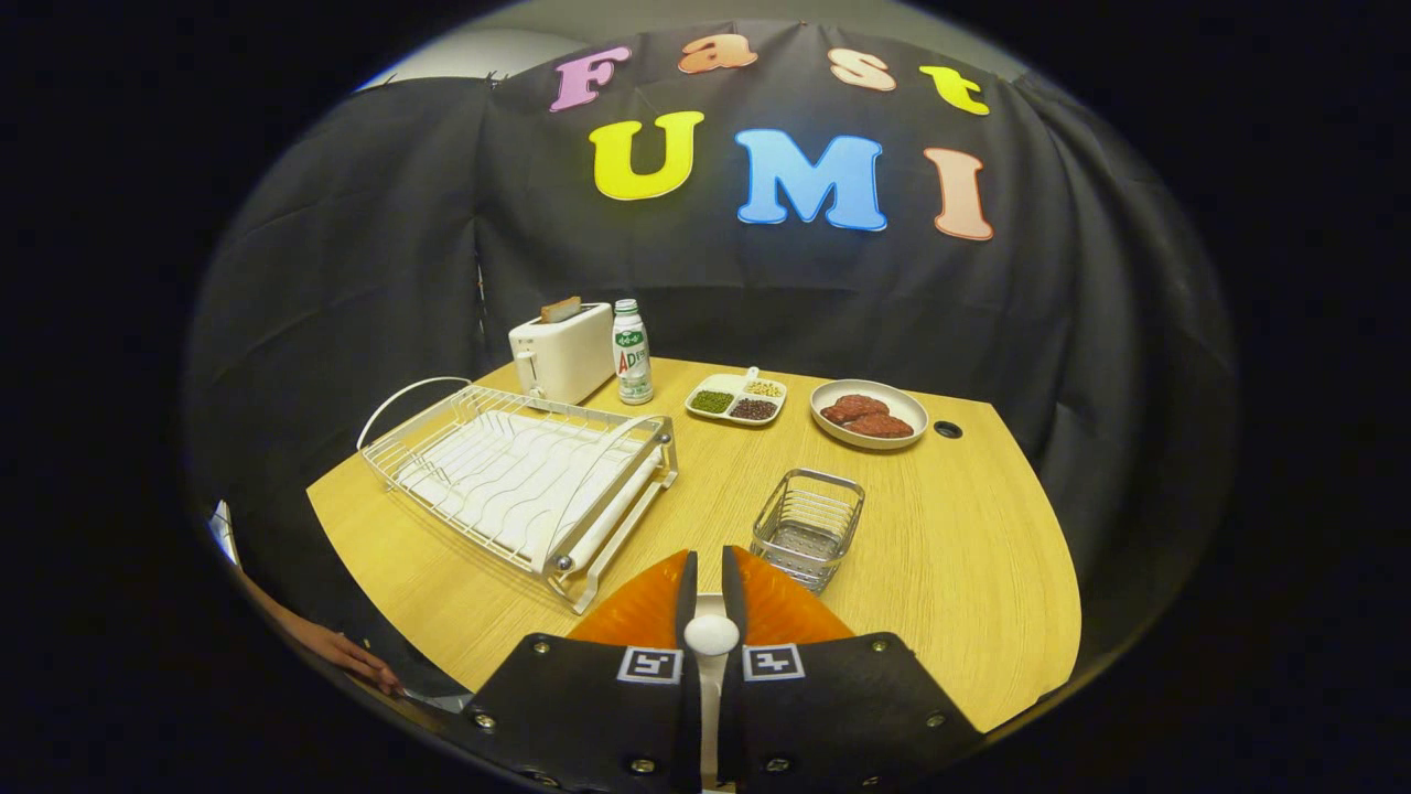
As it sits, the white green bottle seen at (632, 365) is 0.183m tall.
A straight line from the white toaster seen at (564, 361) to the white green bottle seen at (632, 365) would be 0.111m long.
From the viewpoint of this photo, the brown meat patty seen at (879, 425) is 0.510m away.
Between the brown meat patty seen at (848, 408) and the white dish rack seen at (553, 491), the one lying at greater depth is the brown meat patty.
